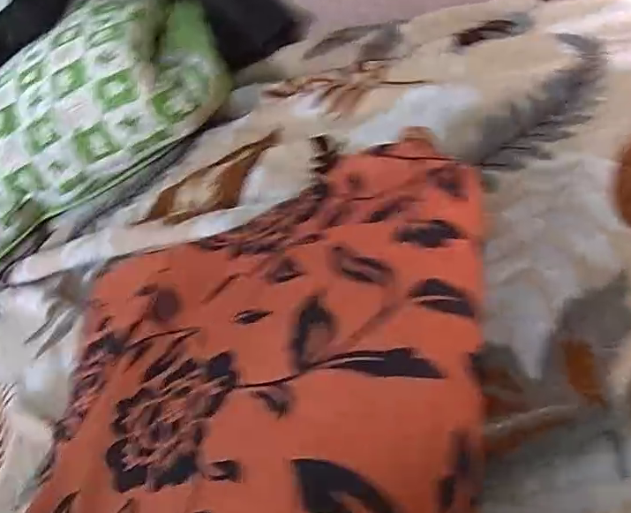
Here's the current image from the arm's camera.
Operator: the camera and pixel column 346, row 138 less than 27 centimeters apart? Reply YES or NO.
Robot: NO
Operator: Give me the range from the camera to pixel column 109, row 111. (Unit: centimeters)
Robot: 48.8 centimeters, roughly.
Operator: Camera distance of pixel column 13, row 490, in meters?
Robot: 0.313 meters, roughly.
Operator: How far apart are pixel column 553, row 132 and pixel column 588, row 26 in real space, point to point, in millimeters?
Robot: Somewhere around 149 millimeters.
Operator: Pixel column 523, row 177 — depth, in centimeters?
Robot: The camera is 31.2 centimeters from pixel column 523, row 177.
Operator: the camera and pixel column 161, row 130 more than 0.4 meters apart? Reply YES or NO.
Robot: YES
